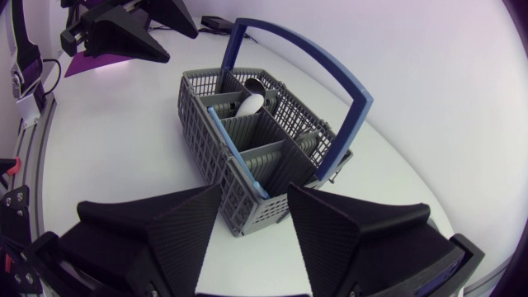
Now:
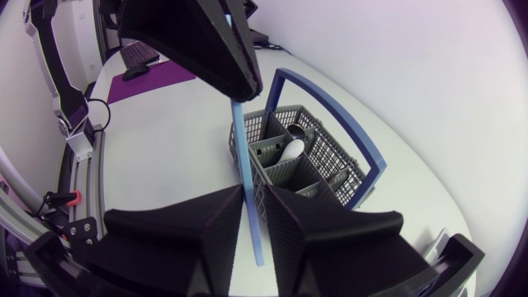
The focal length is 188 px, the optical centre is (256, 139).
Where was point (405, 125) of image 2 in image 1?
[374, 112]
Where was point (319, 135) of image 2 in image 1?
[282, 100]
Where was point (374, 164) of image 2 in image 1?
[359, 93]
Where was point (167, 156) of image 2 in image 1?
[111, 125]
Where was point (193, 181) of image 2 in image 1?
[135, 150]
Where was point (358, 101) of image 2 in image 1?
[324, 87]
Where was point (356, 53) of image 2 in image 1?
[324, 40]
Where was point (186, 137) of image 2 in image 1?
[135, 106]
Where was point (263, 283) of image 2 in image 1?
[217, 279]
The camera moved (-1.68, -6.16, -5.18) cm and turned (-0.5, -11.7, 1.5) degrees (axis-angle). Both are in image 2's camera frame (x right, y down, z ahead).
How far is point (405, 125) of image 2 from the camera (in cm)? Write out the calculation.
In image 1: (374, 112)
Lens distortion: too large to triangulate
Estimated depth ≈ 52.6 cm
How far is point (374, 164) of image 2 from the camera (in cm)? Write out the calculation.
In image 1: (359, 93)
Lens distortion: too large to triangulate
Estimated depth ≈ 15.4 cm
